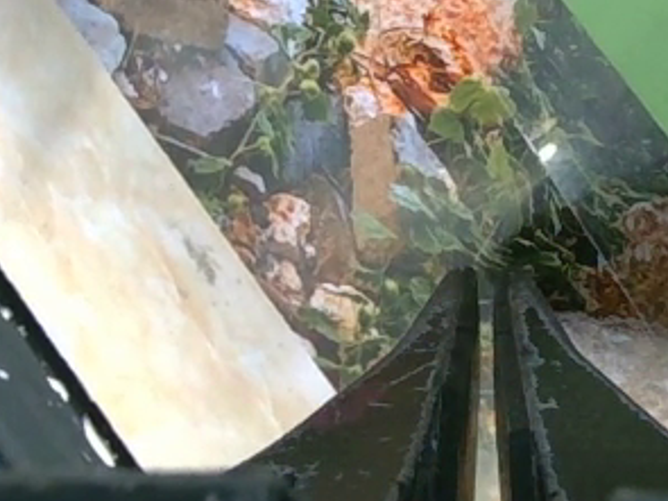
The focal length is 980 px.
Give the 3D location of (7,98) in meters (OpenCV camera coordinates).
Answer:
(-0.073, -0.035, 0.239)

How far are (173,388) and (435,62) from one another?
0.412ft

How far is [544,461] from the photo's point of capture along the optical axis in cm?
8.0

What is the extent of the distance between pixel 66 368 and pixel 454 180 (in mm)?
154

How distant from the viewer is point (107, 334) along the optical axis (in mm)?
253

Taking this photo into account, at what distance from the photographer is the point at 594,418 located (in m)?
0.088

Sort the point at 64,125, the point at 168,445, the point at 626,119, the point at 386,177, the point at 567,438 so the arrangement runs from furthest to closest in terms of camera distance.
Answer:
1. the point at 168,445
2. the point at 64,125
3. the point at 386,177
4. the point at 626,119
5. the point at 567,438

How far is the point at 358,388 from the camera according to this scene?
10.1 cm

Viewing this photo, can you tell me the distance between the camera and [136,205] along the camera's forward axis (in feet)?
0.726

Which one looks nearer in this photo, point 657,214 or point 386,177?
point 657,214

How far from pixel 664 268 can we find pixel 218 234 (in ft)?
0.327

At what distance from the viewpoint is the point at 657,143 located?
126mm

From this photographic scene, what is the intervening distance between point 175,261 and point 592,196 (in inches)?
4.30

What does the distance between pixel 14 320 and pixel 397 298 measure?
0.144m

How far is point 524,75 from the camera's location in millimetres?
136

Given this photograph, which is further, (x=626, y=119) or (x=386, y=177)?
(x=386, y=177)

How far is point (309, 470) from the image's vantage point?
80 millimetres

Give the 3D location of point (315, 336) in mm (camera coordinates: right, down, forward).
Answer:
(-3, 16, 196)

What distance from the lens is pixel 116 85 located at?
207 millimetres

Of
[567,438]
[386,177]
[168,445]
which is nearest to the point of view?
[567,438]

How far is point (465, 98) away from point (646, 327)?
44 millimetres

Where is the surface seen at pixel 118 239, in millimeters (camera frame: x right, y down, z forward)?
(-46, -3, 231)
